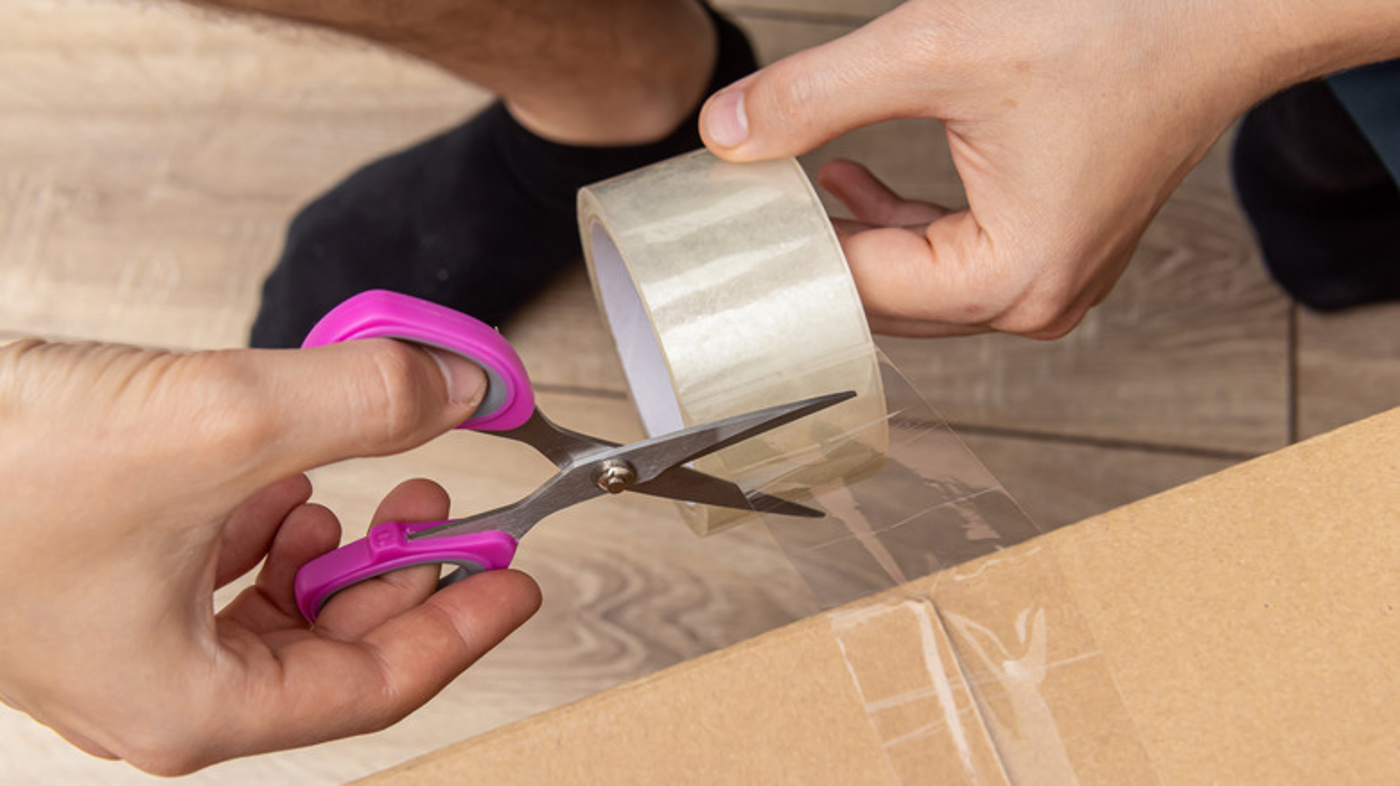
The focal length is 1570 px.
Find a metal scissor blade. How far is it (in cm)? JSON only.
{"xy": [717, 435], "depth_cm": 41.7}
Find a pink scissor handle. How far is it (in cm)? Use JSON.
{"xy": [440, 336], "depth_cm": 39.2}
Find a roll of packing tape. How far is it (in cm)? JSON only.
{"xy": [736, 316], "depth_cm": 41.1}
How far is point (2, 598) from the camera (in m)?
0.378
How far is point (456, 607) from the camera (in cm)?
43.4
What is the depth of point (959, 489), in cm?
41.9
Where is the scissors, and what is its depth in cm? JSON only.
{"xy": [533, 431], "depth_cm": 43.7}
